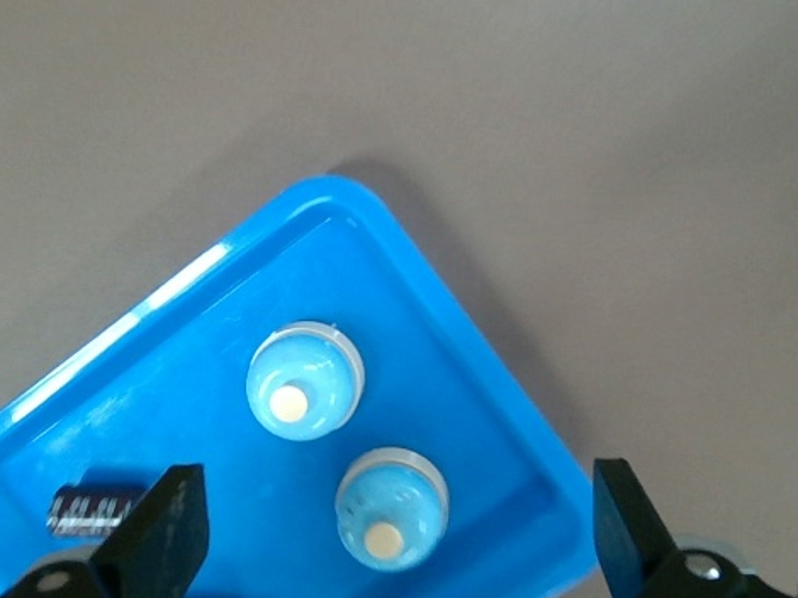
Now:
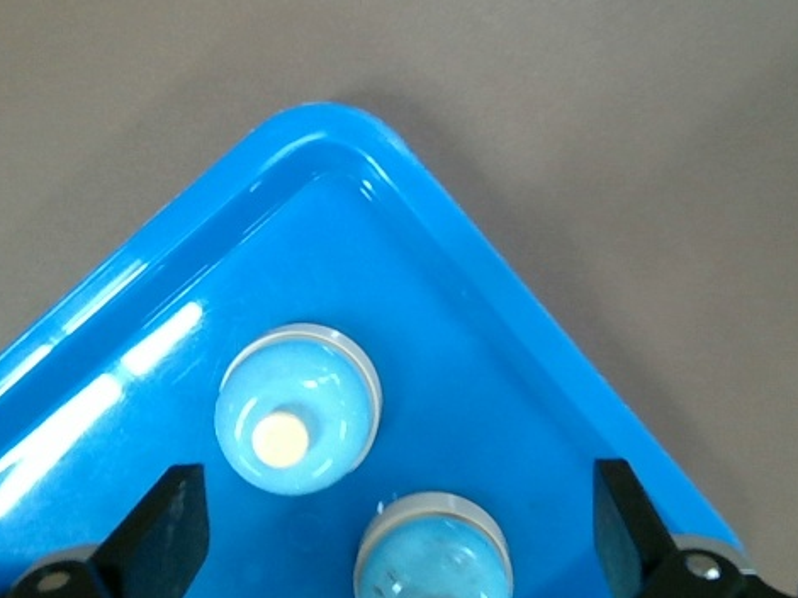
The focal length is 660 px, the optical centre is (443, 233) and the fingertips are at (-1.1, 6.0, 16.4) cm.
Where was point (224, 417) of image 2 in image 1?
[252, 383]
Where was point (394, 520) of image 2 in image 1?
[365, 464]
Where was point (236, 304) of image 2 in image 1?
[266, 304]
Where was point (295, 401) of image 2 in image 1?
[300, 378]
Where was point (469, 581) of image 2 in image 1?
[412, 511]
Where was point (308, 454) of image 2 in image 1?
[307, 414]
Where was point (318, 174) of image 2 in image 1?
[329, 217]
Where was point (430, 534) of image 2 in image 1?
[387, 476]
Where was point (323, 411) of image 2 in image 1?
[319, 387]
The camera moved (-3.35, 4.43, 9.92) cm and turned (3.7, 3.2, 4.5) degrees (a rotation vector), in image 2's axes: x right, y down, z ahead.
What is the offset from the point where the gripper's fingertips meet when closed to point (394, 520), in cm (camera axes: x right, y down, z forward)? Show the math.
In image 1: (365, 464)
Lens distortion: small
With the camera's turn undone = (365, 464) rotated by (-3.7, -3.2, -4.5) degrees = (346, 522)
Parallax in x = 346 - 394 = -48 px
Pixels from centre = 346 - 443 = -97 px
Depth = (focal length * move right - pixels from centre * move ahead) / parallax = (660 * (-3.35) - (-97) * 9.92) / (-48) = (-2211 - (-962.24)) / (-48) = -1248.76 / (-48) = 26.0 cm
Right of the camera = (x - centre x) * depth / focal length = (394 - 443) * 26.0 / 660 = -1.9 cm
Down from the camera = (y - centre y) * depth / focal length = (520 - 233) * 26.0 / 660 = 11.3 cm
From the fingertips = (right, down, depth) - fingertips = (-1.9, 11.3, 26.0) - (-1.1, 6.0, 16.4) = (-0.8, 5.3, 9.6) cm
Is that point where the fingertips would close? no
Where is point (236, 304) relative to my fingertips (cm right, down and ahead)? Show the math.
In image 1: (266, 304)
Lens distortion: small
With the camera's turn undone = (266, 304) rotated by (-3.7, -3.2, -4.5) degrees = (232, 365)
Parallax in y = 365 - 304 = 61 px
Pixels from centre = 365 - 233 = 132 px
Depth = (focal length * move down - pixels from centre * move ahead) / parallax = (660 * 4.43 - 132 * 9.92) / 61 = (2923.8 - 1309.44) / 61 = 1614.36 / 61 = 26.5 cm
Right of the camera = (x - centre x) * depth / focal length = (236 - 443) * 26.5 / 660 = -8.3 cm
Down from the camera = (y - centre y) * depth / focal length = (304 - 233) * 26.5 / 660 = 2.9 cm
From the fingertips = (right, down, depth) - fingertips = (-8.3, 2.9, 26.5) - (-1.1, 6.0, 16.4) = (-7.2, -3.1, 10.1) cm
Is that point where the fingertips would close? no
